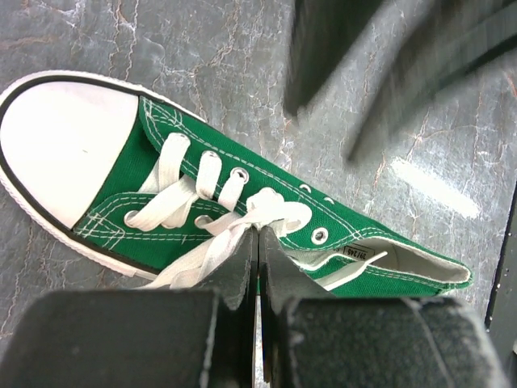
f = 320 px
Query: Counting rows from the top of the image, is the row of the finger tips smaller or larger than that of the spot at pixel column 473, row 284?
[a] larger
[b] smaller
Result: b
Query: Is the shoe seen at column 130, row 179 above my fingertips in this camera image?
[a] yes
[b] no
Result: a
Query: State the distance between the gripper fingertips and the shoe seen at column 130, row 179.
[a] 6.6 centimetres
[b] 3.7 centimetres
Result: a
